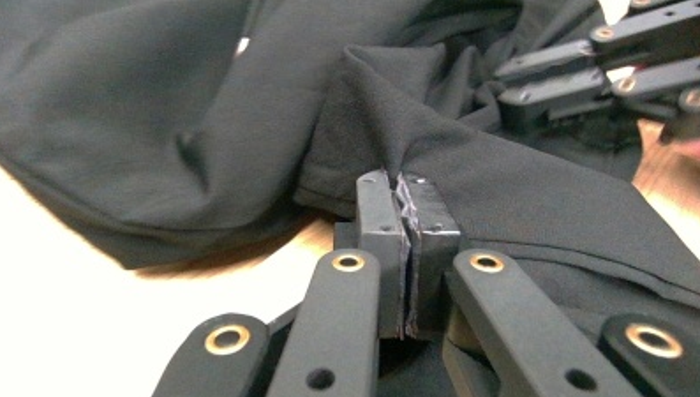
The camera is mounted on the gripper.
[request] Depth to the spot at (334,23), please.
a: 13.2 centimetres
b: 24.7 centimetres
[reply] a
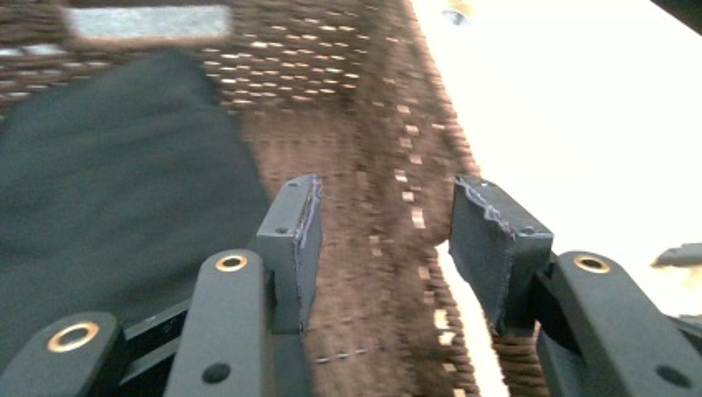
[request] Depth to the spot at (201,300), please.
a: 9.1 centimetres
b: 6.1 centimetres
[reply] b
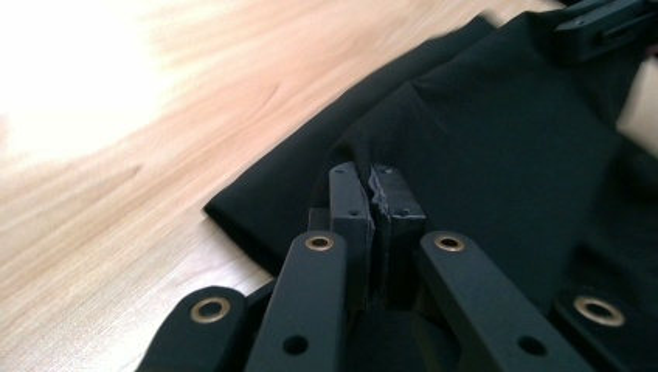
[request] Depth to the black cloth @ (495,146), please.
a: 94.7 centimetres
b: 45.2 centimetres
c: 21.6 centimetres
[reply] c
